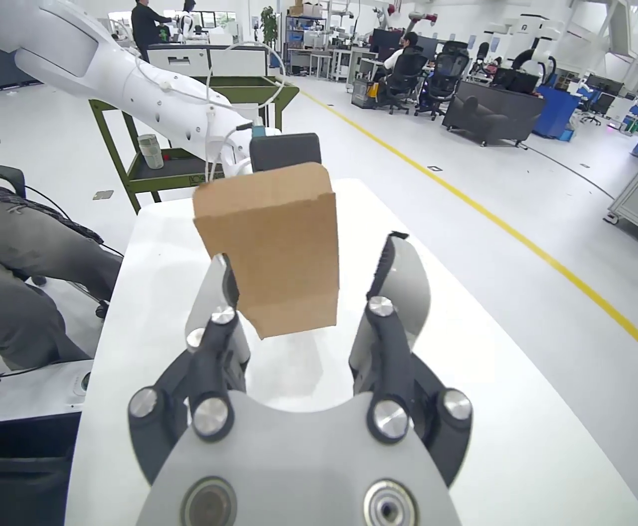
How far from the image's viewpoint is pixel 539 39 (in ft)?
8.627

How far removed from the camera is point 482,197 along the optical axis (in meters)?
2.015

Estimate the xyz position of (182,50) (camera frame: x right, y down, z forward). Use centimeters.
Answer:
(-75.9, -129.4, 143.6)

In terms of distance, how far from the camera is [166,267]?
1.476ft

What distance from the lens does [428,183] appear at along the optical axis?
2.147m

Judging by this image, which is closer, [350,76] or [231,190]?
[231,190]

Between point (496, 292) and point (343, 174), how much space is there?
1.512 metres

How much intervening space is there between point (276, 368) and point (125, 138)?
309.1 centimetres

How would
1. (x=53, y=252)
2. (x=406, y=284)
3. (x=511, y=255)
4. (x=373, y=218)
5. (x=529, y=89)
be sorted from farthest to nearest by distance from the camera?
(x=529, y=89) > (x=511, y=255) > (x=53, y=252) > (x=373, y=218) > (x=406, y=284)

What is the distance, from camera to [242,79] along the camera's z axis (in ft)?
3.698

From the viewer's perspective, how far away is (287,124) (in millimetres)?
3171

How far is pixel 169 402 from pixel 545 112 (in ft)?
19.648

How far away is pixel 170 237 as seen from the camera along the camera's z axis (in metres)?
0.509

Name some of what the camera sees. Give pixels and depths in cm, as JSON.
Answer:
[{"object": "carton", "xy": [275, 264], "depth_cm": 18.1}, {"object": "green cart", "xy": [179, 180], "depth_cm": 101.1}]

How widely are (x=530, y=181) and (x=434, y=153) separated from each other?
103.4 centimetres

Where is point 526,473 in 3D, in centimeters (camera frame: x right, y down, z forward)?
(25.4, 24.7, 23.3)

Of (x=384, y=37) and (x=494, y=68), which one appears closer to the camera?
(x=494, y=68)

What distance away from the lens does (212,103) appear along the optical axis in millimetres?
340
